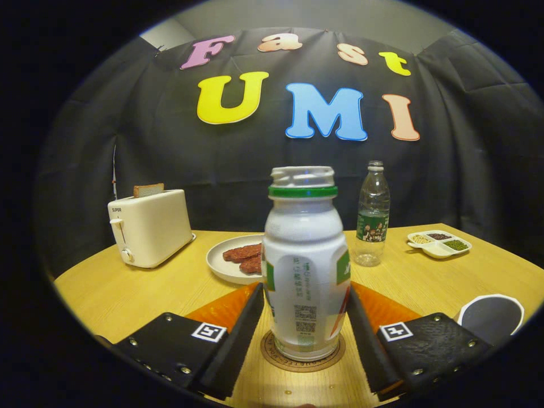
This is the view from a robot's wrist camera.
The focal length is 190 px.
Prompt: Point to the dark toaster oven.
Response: Not in view

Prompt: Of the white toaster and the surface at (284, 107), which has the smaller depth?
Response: white toaster

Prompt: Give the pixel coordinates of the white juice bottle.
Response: (305, 266)

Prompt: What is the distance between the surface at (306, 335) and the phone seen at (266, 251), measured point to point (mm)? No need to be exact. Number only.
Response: Can't see any phone

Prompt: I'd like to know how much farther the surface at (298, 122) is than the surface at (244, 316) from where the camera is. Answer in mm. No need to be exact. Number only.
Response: 528

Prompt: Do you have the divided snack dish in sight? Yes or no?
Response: Yes

